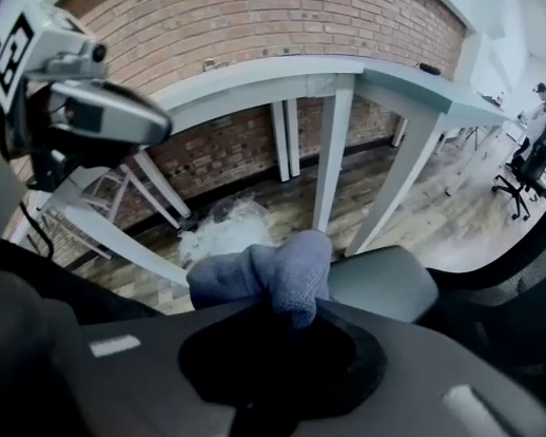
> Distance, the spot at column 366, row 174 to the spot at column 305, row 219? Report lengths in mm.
622 mm
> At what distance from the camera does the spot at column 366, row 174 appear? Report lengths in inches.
41.9 in
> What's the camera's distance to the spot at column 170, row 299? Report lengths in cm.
76.1 cm
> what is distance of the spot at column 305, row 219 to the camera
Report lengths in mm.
933 mm
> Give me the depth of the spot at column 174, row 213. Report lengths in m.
1.065 m
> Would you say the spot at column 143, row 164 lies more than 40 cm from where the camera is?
yes
